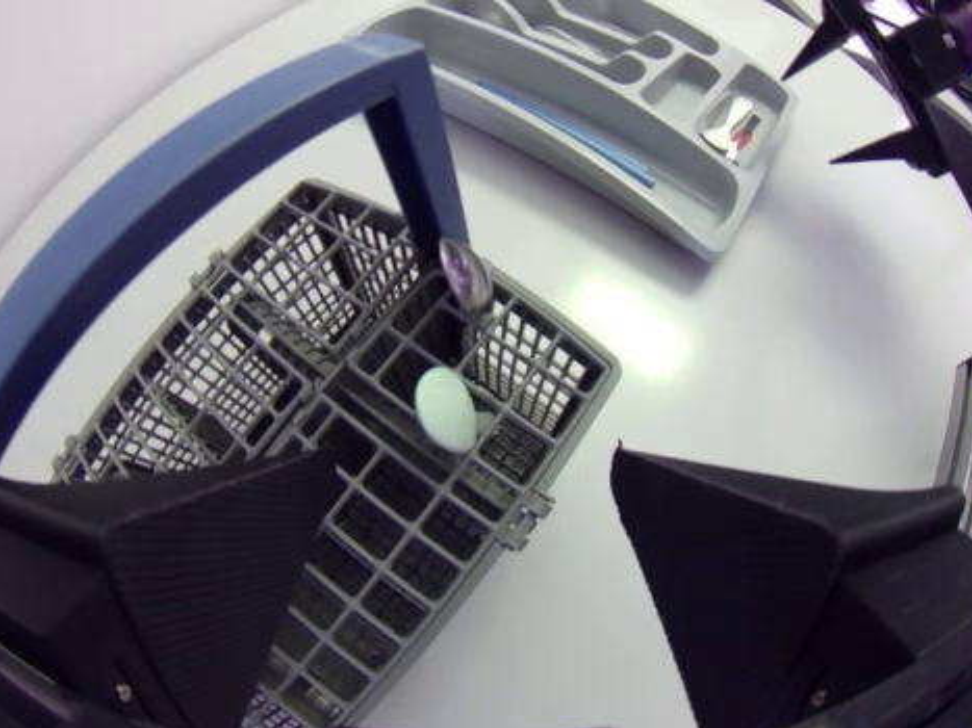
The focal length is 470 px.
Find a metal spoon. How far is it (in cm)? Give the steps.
Location: (458, 265)
Opposite edges: (456, 239), (480, 312)
Apparent span = sqrt((480 - 456)^2 + (312 - 239)^2) = 77 px
True span ≈ 2.2 cm
Distance = focal length * true span / apparent span = 470 * 2.2 / 77 = 13.4 cm
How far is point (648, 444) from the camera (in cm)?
25.0
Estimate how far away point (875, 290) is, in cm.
29.0
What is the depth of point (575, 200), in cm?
32.6
